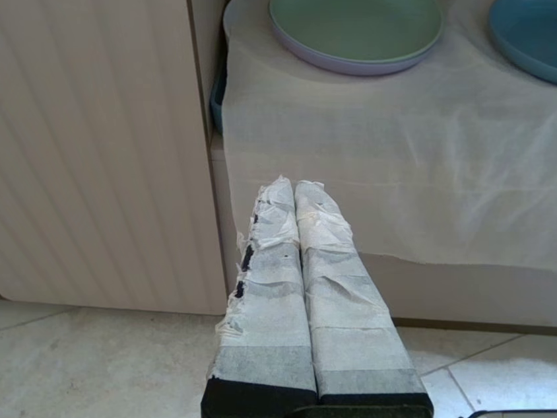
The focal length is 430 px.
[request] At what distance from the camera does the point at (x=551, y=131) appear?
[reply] About 45.0 centimeters.
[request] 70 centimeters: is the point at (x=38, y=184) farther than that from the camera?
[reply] No.
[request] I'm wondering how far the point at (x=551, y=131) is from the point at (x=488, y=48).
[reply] My estimate is 11.8 centimeters.
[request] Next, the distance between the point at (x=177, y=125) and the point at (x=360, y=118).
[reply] Somewhere around 18.7 centimeters.
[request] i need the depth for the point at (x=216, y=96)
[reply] Close to 46.0 centimeters.
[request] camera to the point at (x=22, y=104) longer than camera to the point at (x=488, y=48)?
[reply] No.
